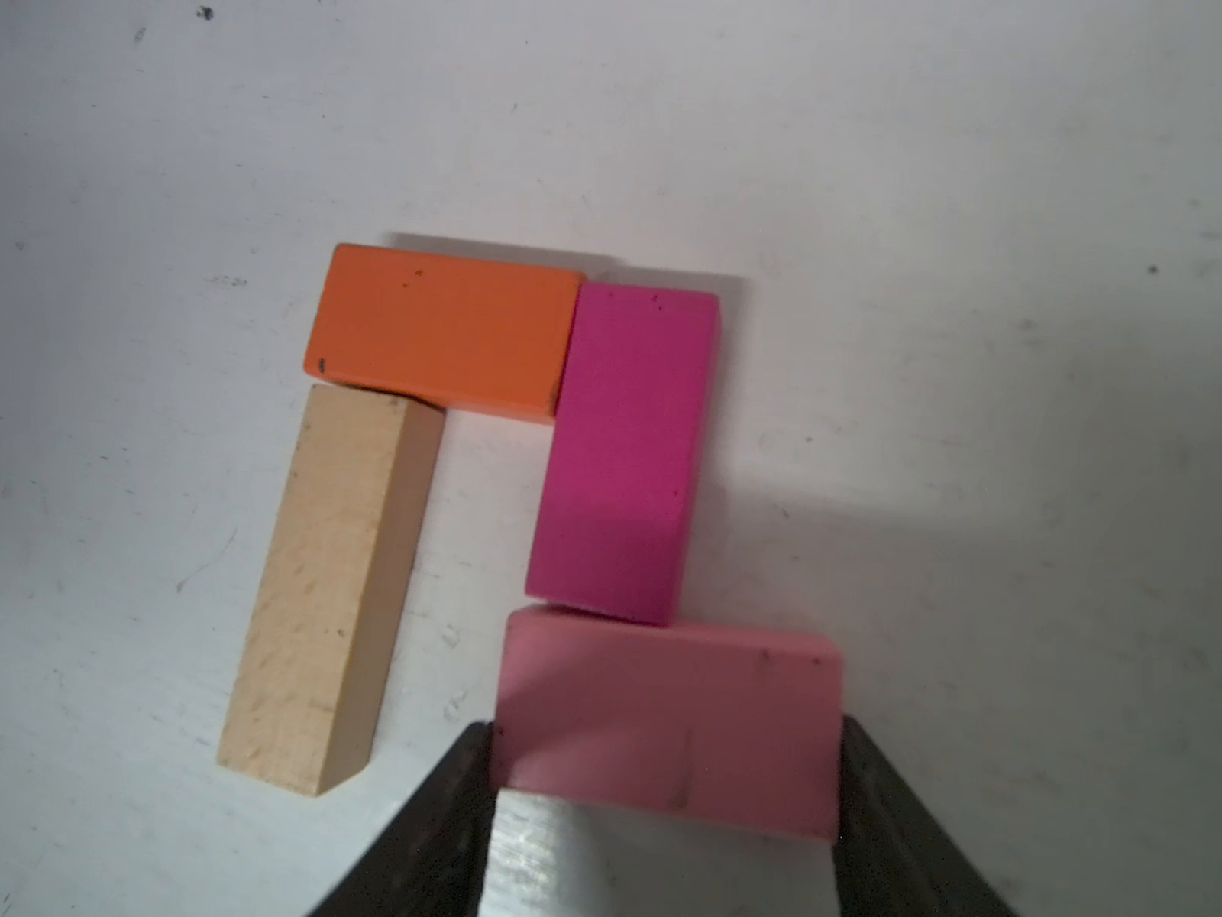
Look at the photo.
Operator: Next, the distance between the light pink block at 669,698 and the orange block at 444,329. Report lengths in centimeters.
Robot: About 8.2 cm apart.
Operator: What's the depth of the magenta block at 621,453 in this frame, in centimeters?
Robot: Roughly 9.8 cm.
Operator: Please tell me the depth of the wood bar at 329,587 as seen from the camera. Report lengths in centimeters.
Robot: The camera is 10.5 cm from the wood bar at 329,587.
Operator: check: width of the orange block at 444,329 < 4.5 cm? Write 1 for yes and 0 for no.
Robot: 1
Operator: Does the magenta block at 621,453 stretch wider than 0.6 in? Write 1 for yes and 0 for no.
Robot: 1
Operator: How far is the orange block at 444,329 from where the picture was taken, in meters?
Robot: Close to 0.109 m.
